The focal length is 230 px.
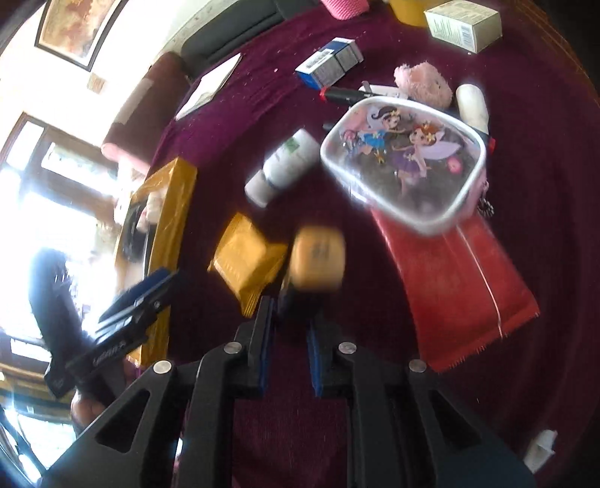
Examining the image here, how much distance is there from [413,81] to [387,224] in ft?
0.391

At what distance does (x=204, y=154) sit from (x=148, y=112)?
1.287 meters

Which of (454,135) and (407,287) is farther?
(407,287)

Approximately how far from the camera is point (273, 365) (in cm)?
17.5

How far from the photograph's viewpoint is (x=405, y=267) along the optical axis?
0.118 metres

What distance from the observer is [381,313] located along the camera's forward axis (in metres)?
0.141

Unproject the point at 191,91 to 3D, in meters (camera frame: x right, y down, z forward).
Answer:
(-0.299, -0.472, 0.541)

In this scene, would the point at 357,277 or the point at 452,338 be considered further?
the point at 357,277

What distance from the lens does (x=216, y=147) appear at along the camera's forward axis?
0.323 metres

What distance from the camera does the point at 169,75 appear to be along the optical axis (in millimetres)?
1148

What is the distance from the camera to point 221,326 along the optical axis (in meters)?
0.220

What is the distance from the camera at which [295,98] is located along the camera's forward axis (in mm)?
249

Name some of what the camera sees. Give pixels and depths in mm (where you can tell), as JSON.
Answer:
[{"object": "blurred tan block", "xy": [319, 261]}, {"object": "red foil packet", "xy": [458, 293], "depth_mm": 99}]

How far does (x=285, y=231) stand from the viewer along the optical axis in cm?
20.3

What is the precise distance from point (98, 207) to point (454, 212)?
3.443 metres

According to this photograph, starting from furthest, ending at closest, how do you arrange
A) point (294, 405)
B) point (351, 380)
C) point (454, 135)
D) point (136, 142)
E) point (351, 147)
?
point (136, 142), point (294, 405), point (351, 147), point (454, 135), point (351, 380)

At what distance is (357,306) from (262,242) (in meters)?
0.089

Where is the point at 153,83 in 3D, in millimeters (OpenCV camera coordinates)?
(-921, -1109, 1075)
